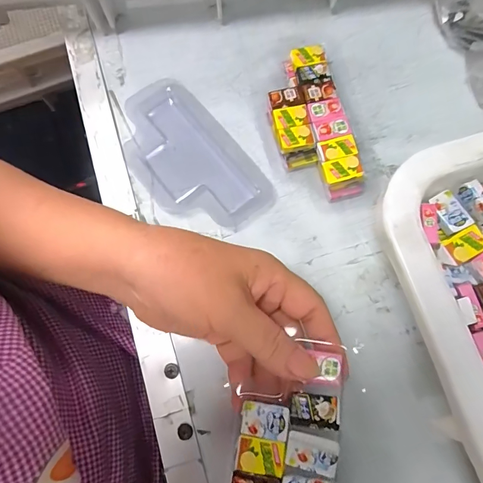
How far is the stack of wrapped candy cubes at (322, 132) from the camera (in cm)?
29.3
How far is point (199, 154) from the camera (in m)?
0.295
